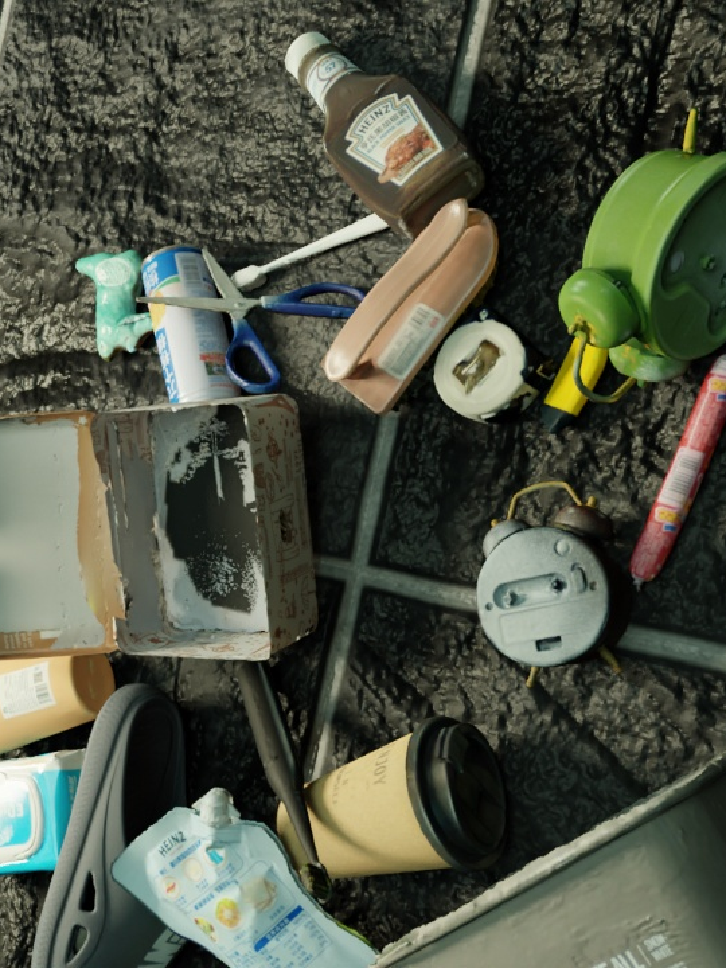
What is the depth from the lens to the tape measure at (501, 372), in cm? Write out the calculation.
Opposite edges: (446, 338), (527, 407)
Physical size parallel to the image plane ≈ 6.9 cm
Size in pixels = √((527 − 446)² + (407 − 338)²) = 106 px
Focal length ≈ 1230 px
Distance from the camera = focal length × physical size ÷ size in pixels = 1230 × 6.9 ÷ 106 = 80.1 cm
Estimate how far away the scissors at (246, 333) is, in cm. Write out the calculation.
Opposite edges: (155, 289), (270, 393)
Physical size parallel to the image plane ≈ 11.0 cm
Size in pixels = √((270 − 155)² + (393 − 289)²) = 155 px
Distance from the camera = focal length × physical size ÷ size in pixels = 1230 × 11.0 ÷ 155 = 87.3 cm
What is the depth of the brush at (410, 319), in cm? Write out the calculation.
Opposite edges: (486, 213), (349, 393)
Physical size parallel to the image plane ≈ 14.9 cm
Size in pixels = √((486 − 349)² + (393 − 213)²) = 226 px
Distance from the camera = focal length × physical size ÷ size in pixels = 1230 × 14.9 ÷ 226 = 81.1 cm
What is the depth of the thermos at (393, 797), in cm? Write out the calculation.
Opposite edges: (303, 793), (506, 793)
Physical size parallel to the image plane ≈ 12.6 cm
Size in pixels = 506 − 303 = 203 px
Distance from the camera = focal length × physical size ÷ size in pixels = 1230 × 12.6 ÷ 203 = 76.3 cm
